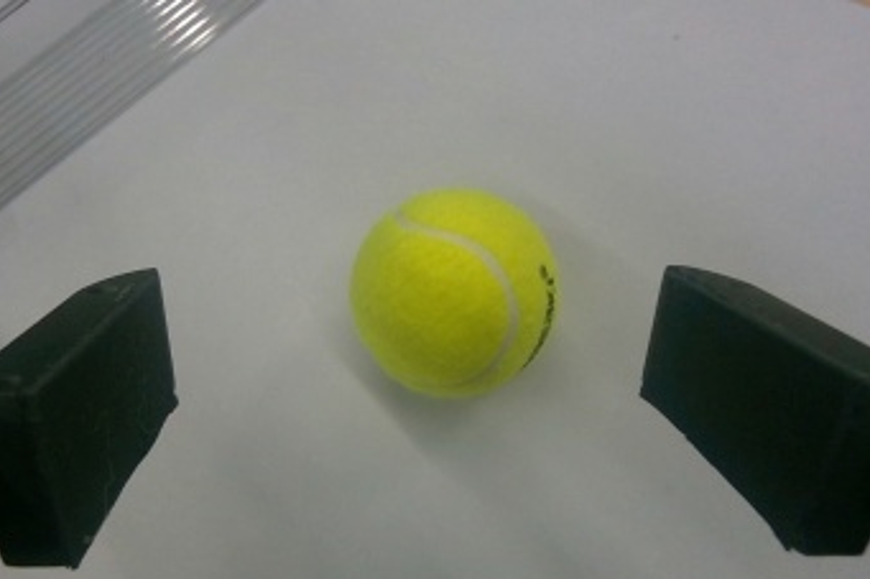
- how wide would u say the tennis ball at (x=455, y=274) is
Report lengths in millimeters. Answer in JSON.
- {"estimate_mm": 61}
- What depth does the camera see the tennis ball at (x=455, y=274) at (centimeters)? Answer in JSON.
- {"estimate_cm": 15}
